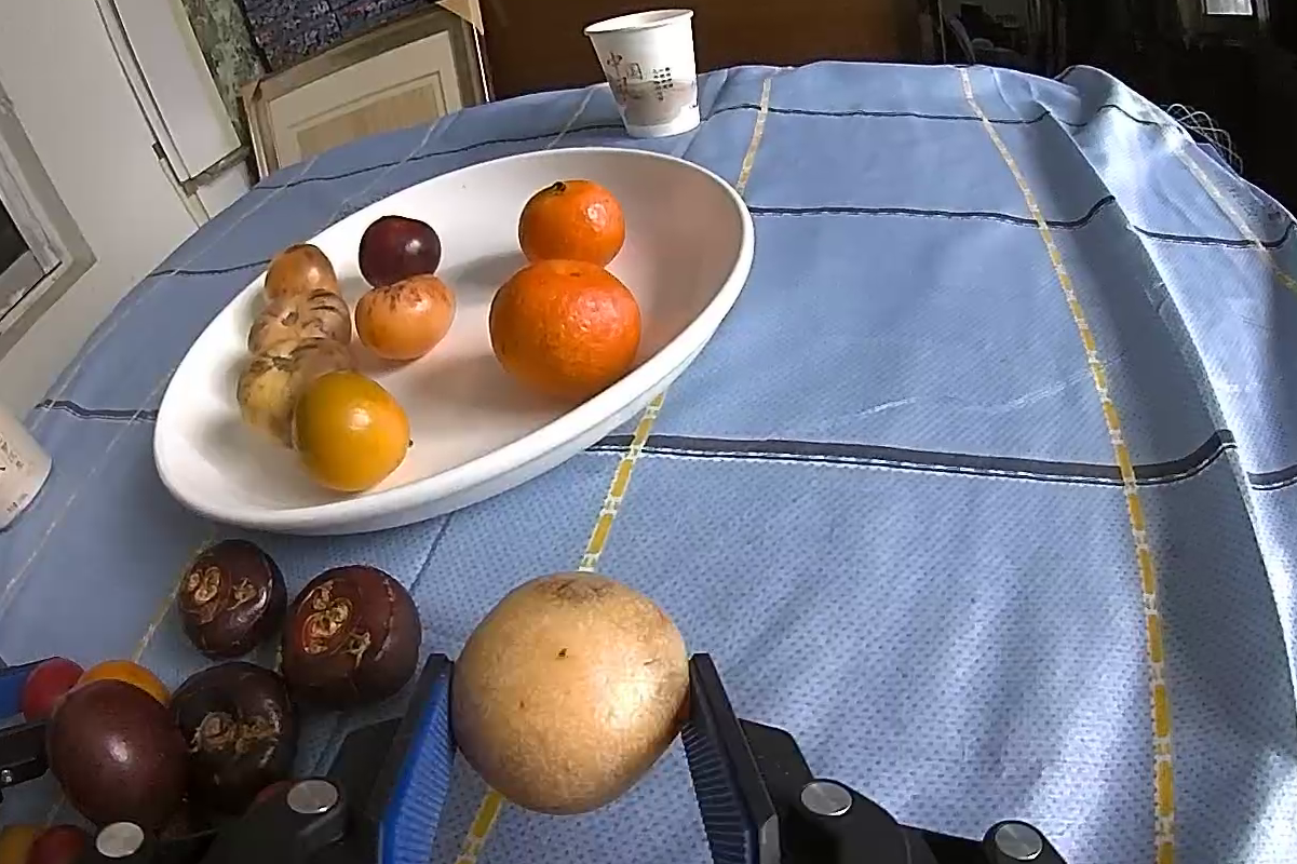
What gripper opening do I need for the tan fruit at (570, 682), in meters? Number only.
0.042
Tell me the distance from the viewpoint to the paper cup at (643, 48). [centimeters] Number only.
34.7
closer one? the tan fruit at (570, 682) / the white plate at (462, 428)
tan fruit
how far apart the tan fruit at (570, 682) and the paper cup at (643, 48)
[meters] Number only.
0.402
